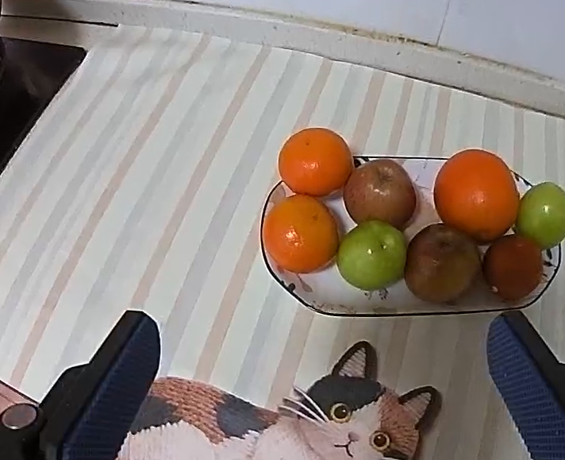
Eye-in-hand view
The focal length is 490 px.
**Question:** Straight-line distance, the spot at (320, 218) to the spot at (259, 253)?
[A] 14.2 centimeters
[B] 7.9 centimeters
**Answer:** [B] 7.9 centimeters

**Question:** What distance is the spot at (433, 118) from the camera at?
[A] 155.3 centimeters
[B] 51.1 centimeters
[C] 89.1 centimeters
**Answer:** [B] 51.1 centimeters

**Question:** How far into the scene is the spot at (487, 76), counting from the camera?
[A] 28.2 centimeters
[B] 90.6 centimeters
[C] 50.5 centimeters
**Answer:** [C] 50.5 centimeters

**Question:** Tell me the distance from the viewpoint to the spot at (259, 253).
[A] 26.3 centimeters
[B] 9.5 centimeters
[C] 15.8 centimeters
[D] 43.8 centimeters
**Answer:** [D] 43.8 centimeters

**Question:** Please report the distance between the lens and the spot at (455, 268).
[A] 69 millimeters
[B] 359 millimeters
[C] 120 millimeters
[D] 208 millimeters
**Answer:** [B] 359 millimeters

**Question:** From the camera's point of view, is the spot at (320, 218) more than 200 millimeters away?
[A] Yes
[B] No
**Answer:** [A] Yes

